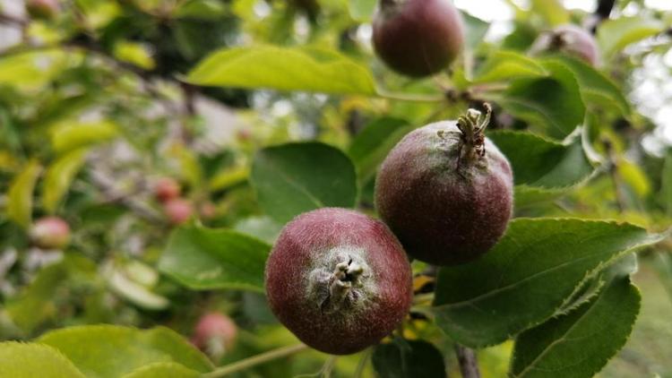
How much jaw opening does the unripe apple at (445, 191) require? 3.5cm
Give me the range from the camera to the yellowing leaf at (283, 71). 29.7cm
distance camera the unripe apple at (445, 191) 22.5cm
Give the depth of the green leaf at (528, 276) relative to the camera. 24.6cm
